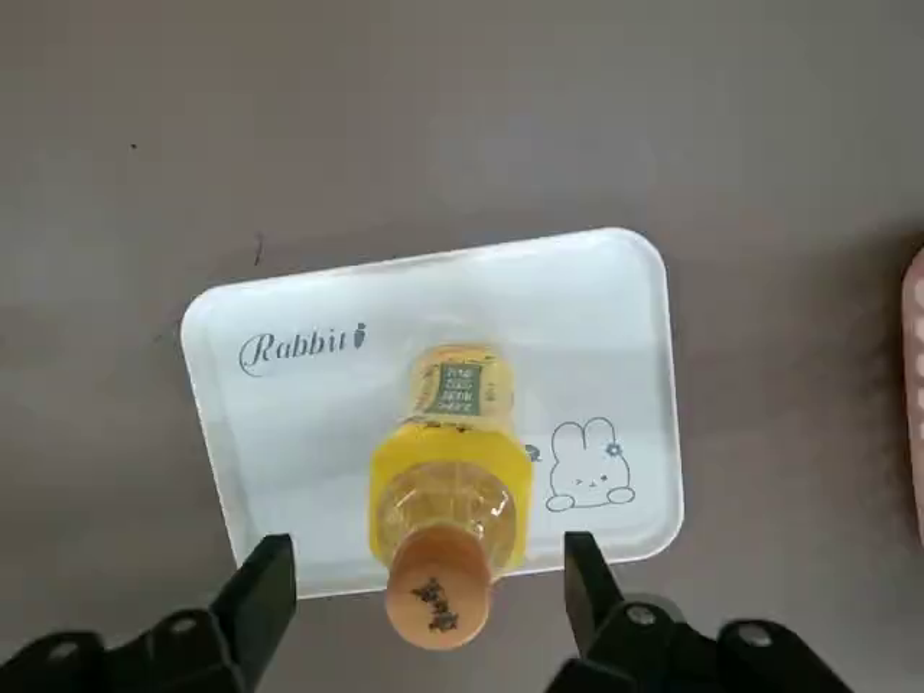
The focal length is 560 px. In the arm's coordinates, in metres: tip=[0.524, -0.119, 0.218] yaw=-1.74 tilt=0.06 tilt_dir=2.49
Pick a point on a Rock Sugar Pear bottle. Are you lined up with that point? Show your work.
Rock Sugar Pear bottle: pixel (443, 493)
Going straight down, the gripper lands at: (434, 538)
Gap right in the picture ≈ 0.001 m
Gap up in the picture ≈ 0.003 m
Picture right, in the arm's axes = (cos(yaw), sin(yaw)) = (cos(-1.74), sin(-1.74)) = (-0.168, -0.986)
Picture up, in the arm's axes = (-sin(yaw), cos(yaw)) = (0.986, -0.168)
Move = gap right × picture right + gap up × picture up = 0.001 × (-0.168, -0.986) + 0.003 × (0.986, -0.168) = (0.003, -0.001) m
Target = tip + move = (0.524, -0.119) + (0.003, -0.001) = (0.527, -0.120) m
Length of the move = √(0.003² + (-0.001)²) = 0.003 m
Lined up (within 0.02 m)? 0.003 < 0.02, so yes
